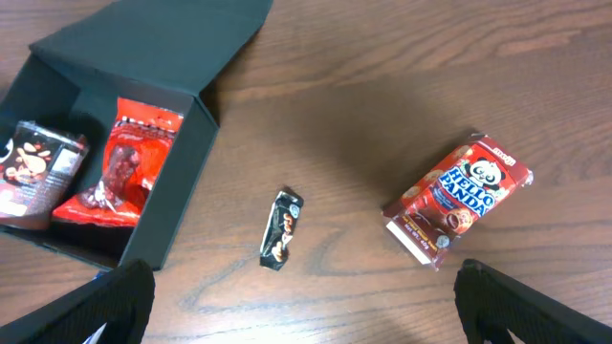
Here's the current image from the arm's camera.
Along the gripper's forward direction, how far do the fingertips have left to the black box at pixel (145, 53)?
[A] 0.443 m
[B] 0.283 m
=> [B]
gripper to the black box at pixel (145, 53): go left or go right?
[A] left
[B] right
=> [A]
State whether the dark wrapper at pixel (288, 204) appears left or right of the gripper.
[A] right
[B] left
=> [B]
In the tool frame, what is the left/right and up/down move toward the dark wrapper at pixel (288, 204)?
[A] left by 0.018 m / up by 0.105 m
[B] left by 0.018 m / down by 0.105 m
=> [B]
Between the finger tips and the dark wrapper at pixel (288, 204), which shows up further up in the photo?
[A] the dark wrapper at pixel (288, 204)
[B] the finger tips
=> [A]
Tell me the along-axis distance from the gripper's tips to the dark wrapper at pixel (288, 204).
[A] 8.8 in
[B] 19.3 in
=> [A]
